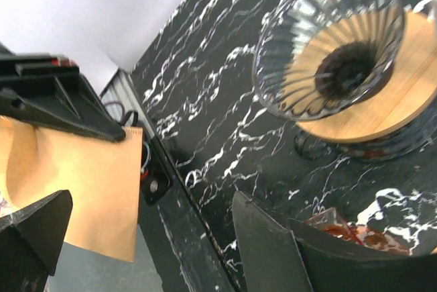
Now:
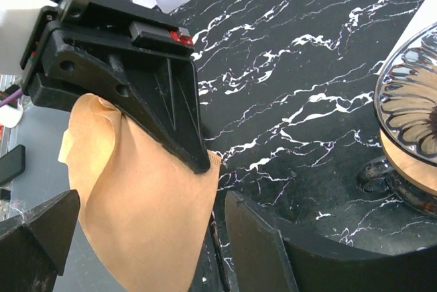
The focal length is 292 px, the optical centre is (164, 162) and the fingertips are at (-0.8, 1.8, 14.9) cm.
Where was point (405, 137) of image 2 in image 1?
[296, 111]
